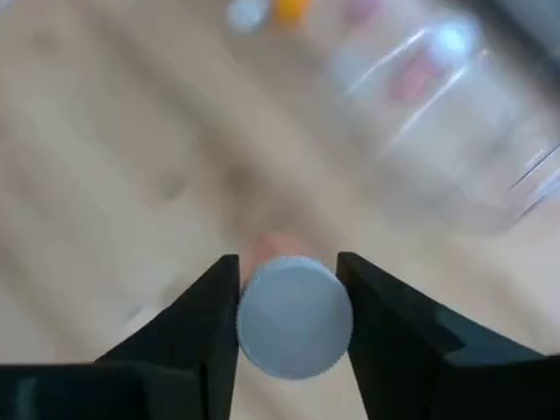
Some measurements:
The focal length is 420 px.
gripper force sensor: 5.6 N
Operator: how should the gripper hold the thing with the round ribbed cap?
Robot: keep a firm but gentle grip on both sides so it doesn't slip or get squashed.
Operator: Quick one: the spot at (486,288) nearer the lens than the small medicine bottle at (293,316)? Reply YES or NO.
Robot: NO.
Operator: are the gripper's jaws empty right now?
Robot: no, they're not
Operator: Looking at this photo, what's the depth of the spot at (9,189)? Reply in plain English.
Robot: 0.276 m.
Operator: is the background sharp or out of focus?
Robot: pretty blurry and out of focus
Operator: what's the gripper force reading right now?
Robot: the gripper force sensor reads 5.6 N.
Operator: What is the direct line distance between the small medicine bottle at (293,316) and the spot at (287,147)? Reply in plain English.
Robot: ~0.225 m
